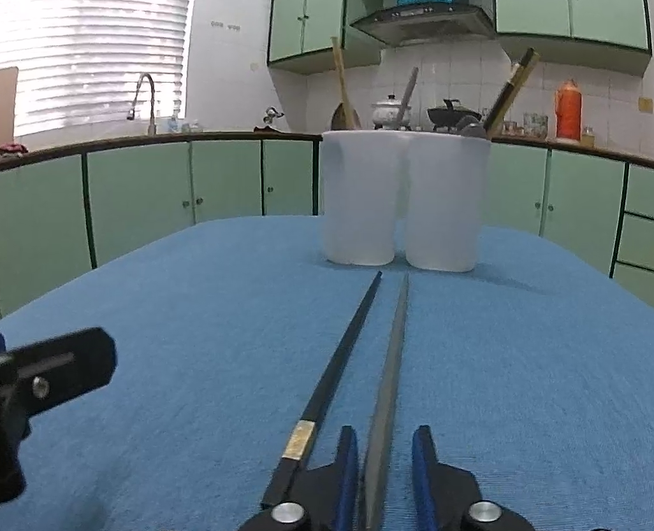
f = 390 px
### which is deeper the white utensil holder at (x=361, y=202) or the grey chopstick at (x=384, y=407)
Return JSON.
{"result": "white utensil holder"}

### From the camera, how far is the blue desk at (x=575, y=414) in mm? Return JSON.
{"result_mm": 129}

### please estimate depth for the black chopstick at (x=330, y=388)
I need it in mm. Return JSON.
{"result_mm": 152}

### What's the depth to the spot at pixel (x=324, y=44) in mm? Return JSON.
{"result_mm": 2204}

